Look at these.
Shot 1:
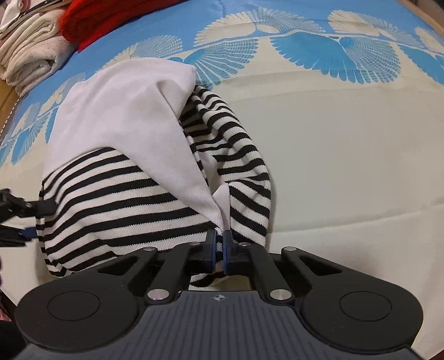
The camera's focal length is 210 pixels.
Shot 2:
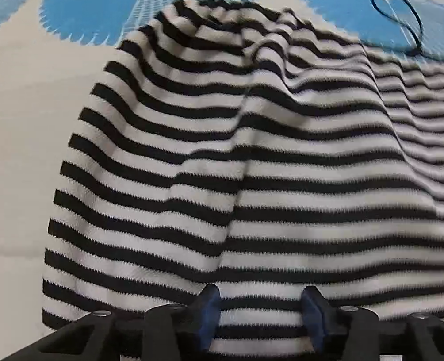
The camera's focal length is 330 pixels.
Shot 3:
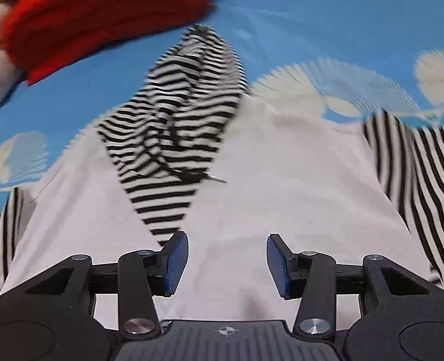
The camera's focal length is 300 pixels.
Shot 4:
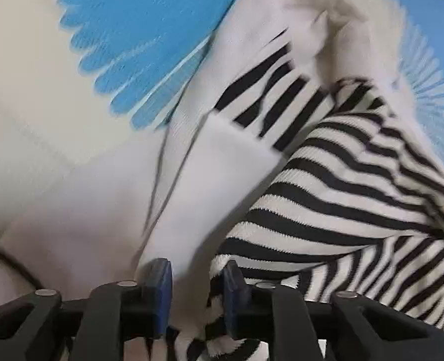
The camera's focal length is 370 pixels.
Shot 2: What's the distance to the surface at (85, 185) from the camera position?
It's roughly 0.165 m from the lens.
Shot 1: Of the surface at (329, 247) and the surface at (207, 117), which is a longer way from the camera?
The surface at (207, 117), by depth.
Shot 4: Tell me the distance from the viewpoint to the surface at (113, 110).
About 0.180 m.
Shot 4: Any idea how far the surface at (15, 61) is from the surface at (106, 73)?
roughly 0.049 m
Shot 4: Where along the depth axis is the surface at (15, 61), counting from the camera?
Roughly 0.158 m from the viewpoint.
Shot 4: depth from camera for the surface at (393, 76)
About 0.299 m from the camera.
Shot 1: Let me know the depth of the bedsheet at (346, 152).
Roughly 0.200 m from the viewpoint.
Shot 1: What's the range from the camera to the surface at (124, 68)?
Around 0.233 m.
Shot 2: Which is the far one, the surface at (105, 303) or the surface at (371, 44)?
The surface at (371, 44) is further away.
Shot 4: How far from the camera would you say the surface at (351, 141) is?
The surface at (351, 141) sits about 0.222 m away.
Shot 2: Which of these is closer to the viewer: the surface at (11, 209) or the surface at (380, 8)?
The surface at (11, 209) is closest.
